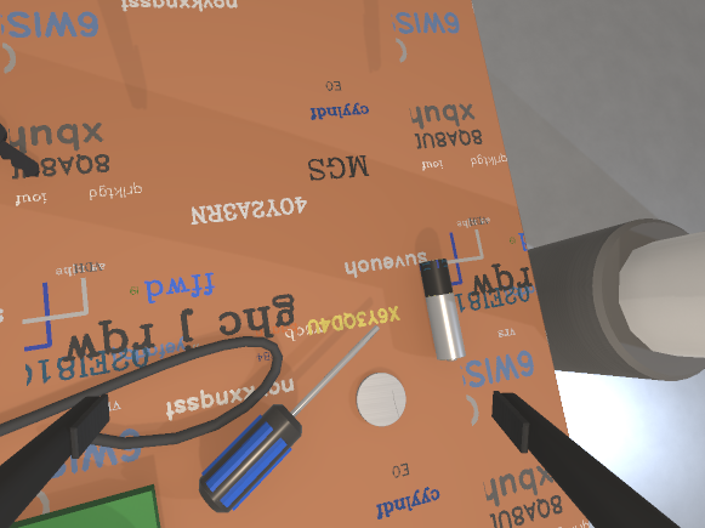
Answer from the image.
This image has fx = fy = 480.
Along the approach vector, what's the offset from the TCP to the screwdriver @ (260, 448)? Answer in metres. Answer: 0.067 m
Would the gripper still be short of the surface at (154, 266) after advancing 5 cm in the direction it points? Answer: yes
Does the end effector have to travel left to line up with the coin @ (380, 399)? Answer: no
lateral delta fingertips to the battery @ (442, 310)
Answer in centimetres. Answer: right by 6.9 cm
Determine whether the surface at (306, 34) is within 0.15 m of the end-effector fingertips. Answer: no
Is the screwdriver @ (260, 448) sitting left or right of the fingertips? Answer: left
